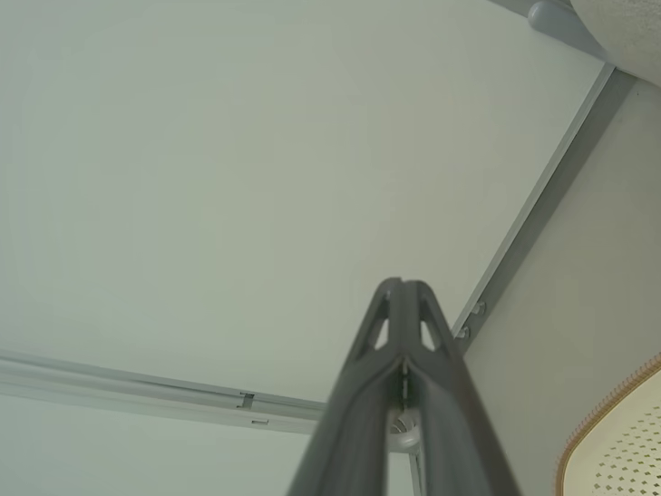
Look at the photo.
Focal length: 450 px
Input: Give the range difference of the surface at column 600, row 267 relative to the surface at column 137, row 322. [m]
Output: -0.322
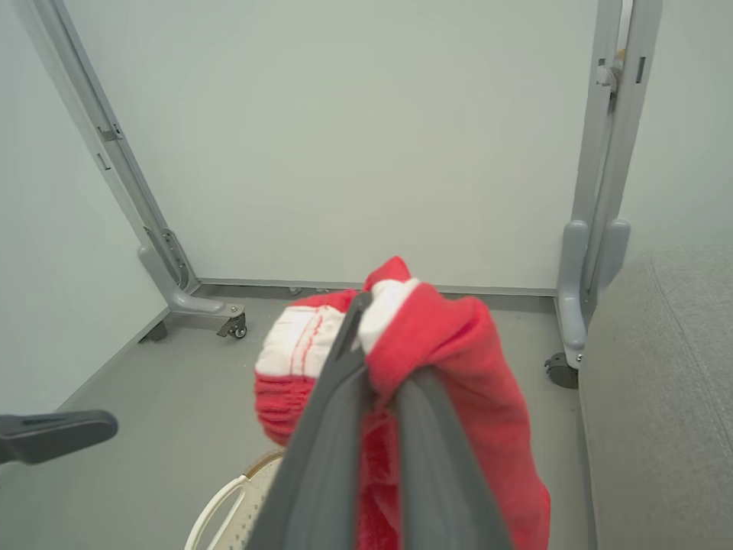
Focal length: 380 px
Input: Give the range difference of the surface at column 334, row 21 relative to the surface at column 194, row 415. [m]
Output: -0.155
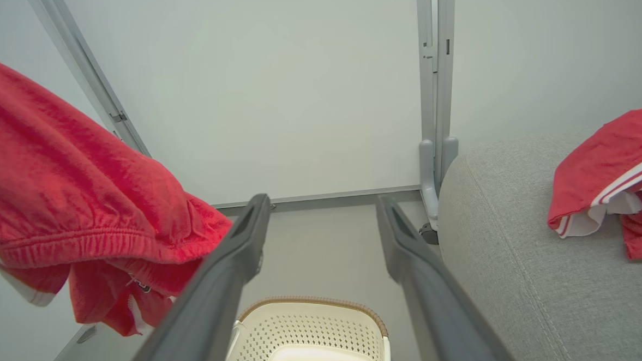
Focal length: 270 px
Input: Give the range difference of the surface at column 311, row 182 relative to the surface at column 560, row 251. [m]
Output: 0.657
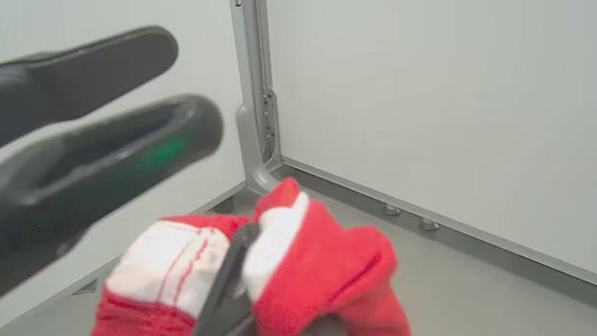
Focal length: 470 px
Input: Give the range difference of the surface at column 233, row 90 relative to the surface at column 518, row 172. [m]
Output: 0.149
